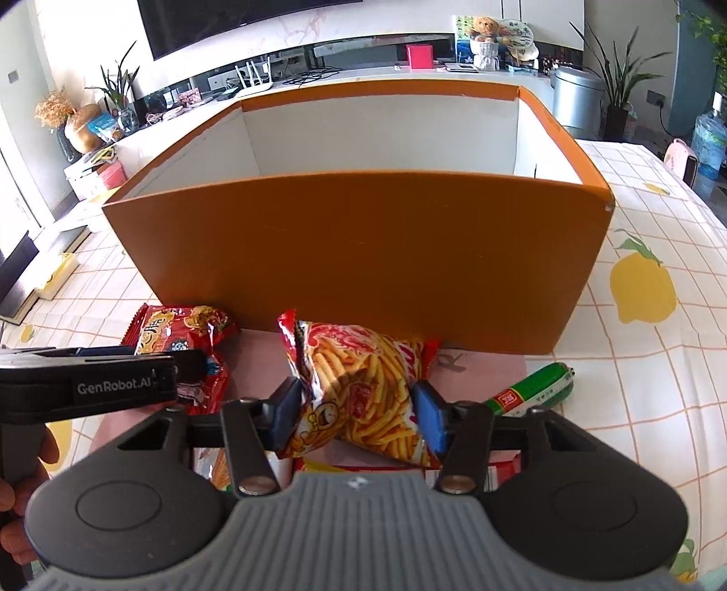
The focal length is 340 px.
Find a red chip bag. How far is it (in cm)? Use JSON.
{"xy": [357, 374], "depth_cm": 12.7}
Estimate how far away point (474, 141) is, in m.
0.294
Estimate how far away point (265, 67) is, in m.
1.434
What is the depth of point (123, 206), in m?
0.168
